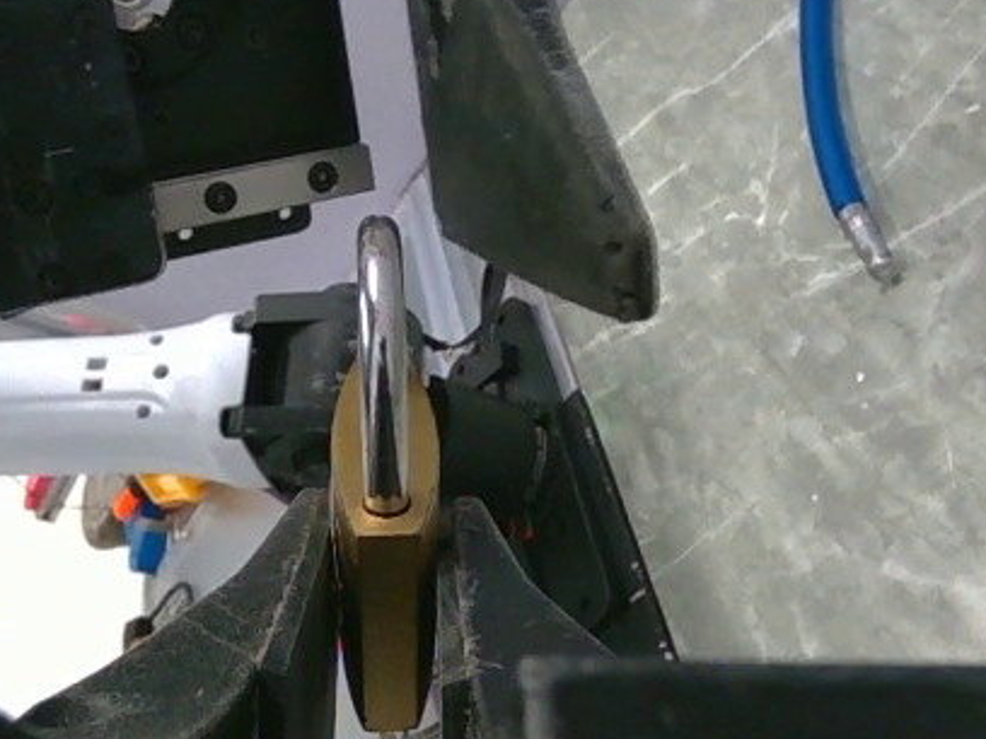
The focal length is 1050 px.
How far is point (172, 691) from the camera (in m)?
0.078
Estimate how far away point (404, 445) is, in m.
0.110
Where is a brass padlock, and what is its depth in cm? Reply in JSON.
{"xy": [385, 549], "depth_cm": 11.2}
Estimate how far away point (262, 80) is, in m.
0.195
